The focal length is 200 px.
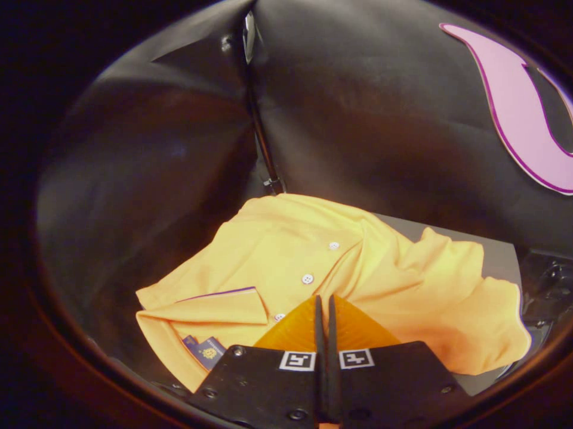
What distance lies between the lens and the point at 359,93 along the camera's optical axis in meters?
0.185

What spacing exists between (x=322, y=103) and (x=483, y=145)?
21.8 cm

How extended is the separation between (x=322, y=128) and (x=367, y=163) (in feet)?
0.275

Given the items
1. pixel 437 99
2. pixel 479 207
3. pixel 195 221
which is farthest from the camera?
pixel 195 221

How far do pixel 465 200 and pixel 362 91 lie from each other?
0.214 meters

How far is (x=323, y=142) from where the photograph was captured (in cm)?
25.8

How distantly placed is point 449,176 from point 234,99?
0.350 m

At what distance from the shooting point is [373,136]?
21.0 cm

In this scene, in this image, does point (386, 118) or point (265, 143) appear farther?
point (265, 143)

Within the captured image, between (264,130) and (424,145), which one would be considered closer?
(424,145)

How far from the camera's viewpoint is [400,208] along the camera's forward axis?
0.251m

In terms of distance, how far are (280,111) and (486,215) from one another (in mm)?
354

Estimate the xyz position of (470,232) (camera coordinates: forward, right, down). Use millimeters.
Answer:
(194, 268, 28)

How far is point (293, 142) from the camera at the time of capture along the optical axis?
0.287 metres

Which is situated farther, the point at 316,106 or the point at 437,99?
the point at 316,106

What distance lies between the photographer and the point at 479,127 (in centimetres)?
11.6

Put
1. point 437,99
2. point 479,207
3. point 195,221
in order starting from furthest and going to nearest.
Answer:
point 195,221
point 479,207
point 437,99

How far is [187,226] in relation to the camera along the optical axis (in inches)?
11.12

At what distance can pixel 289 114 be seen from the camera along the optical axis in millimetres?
258

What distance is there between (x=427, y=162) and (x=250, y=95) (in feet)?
0.978

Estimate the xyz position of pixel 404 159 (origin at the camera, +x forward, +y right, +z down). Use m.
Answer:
(0.205, 0.144, -0.083)

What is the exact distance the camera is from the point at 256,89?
0.259m

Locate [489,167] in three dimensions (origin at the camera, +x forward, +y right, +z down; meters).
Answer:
(0.132, 0.236, -0.073)
